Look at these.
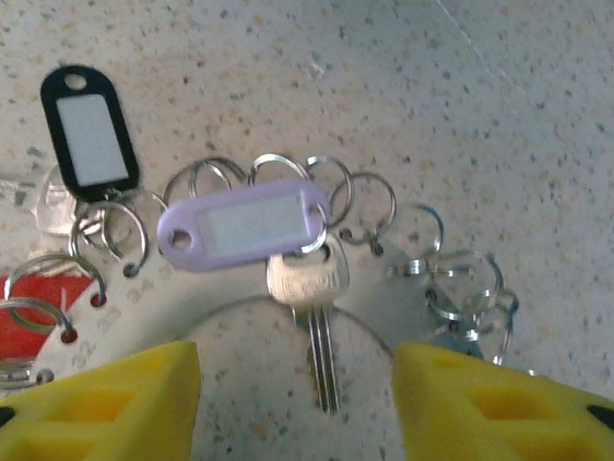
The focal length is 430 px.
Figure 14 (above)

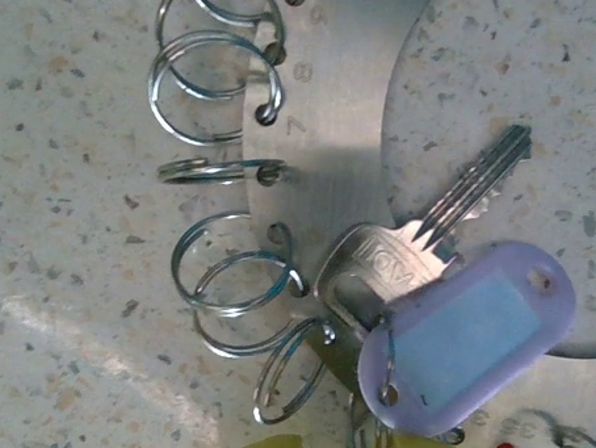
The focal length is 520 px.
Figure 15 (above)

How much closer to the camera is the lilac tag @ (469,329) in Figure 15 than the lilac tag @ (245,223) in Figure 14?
0.022 metres

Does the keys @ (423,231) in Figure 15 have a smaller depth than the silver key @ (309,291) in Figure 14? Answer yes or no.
yes

